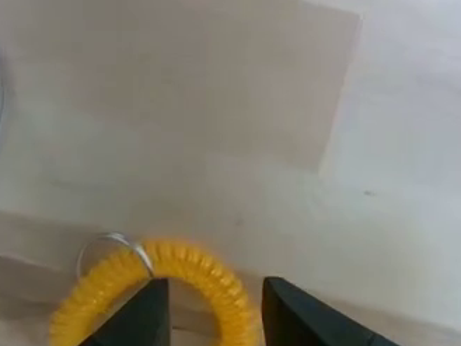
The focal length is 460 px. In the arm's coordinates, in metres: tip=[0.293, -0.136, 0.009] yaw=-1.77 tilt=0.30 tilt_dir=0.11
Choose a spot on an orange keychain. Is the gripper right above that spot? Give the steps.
Orange keychain: at (231, 317)
Going straight down, the gripper lands at: (225, 287)
Gap right in the image ≈ 0.003 m
Gap up in the image ≈ -0.008 m
Image right, in the arm's axes = (cos(yaw), sin(yaw)) = (cos(-1.77), sin(-1.77)) = (-0.198, -0.980)
Image up, in the arm's axes = (-sin(yaw), cos(yaw)) = (0.980, -0.198)
Move = gap right × image right + gap up × image up = 0.003 × (-0.198, -0.980) + (-0.008) × (0.980, -0.198) = (-0.008, -0.001) m
Target = tip + move = (0.293, -0.136) + (-0.008, -0.001) = (0.285, -0.137) m
Distance to move = √((-0.008)² + (-0.001)²) = 0.008 m
Lined up (within 0.02 m)? 0.008 < 0.02, so yes
